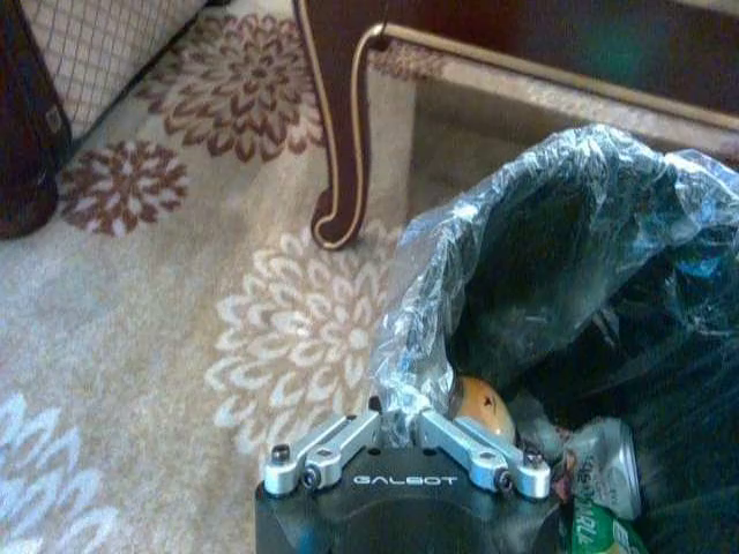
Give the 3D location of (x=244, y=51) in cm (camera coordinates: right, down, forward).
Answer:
(-37.4, -49.4, 108.1)

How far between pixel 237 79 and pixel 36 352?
68.4 centimetres

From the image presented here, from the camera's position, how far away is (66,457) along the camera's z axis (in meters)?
0.483

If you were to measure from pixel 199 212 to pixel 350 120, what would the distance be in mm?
350

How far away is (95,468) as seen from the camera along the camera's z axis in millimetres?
482

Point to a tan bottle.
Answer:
(480, 406)

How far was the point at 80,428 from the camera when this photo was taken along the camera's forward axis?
0.504 m

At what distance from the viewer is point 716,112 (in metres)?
0.533

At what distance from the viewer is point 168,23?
939 millimetres

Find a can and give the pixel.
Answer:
[606, 463]

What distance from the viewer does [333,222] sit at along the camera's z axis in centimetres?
74.5

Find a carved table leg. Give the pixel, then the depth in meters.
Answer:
[341, 139], 0.643 meters

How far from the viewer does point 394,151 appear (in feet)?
3.133

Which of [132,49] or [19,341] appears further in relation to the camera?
[132,49]

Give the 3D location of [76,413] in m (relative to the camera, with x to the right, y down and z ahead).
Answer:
(-0.409, 0.139, 0.514)

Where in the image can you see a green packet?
[603,538]

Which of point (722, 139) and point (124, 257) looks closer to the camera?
point (722, 139)

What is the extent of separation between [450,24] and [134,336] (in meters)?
0.589

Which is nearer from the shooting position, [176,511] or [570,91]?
[176,511]

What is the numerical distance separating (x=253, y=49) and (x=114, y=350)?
2.578 feet

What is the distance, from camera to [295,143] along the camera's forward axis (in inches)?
35.95
